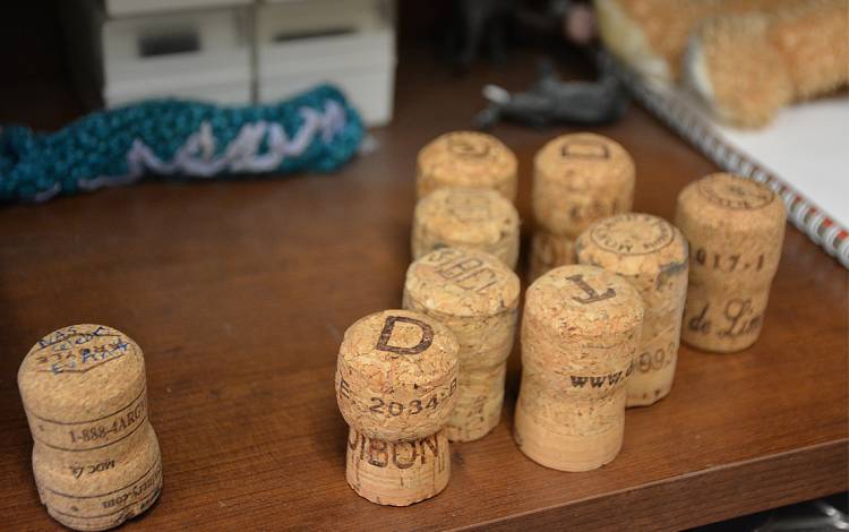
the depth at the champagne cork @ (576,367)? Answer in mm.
433 millimetres
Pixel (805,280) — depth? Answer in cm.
53.9 centimetres
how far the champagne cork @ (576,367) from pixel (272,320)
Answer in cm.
10.8 centimetres
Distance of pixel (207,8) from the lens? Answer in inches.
22.6 inches
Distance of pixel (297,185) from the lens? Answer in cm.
58.0 centimetres
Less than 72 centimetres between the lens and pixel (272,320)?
yes
